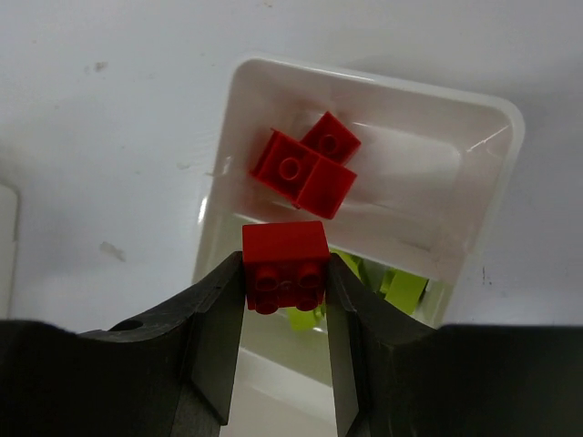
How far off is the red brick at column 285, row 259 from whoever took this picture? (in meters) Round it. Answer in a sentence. The z-distance from the camera to the red brick at column 285, row 259 is 0.13 m.
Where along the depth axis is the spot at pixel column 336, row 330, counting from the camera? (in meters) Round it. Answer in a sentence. The estimated depth of the spot at pixel column 336, row 330 from the camera is 0.10 m.
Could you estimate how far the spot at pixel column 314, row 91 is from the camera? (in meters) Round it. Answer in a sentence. From the lens, the spot at pixel column 314, row 91 is about 0.21 m away.
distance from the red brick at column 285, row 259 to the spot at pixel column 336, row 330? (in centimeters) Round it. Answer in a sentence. The vector from the red brick at column 285, row 259 to the spot at pixel column 336, row 330 has a length of 4 cm.
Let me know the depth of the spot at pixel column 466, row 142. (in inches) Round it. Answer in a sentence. Seen from the camera, the spot at pixel column 466, row 142 lies at a depth of 9 in.
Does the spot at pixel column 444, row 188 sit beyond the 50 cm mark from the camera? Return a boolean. false
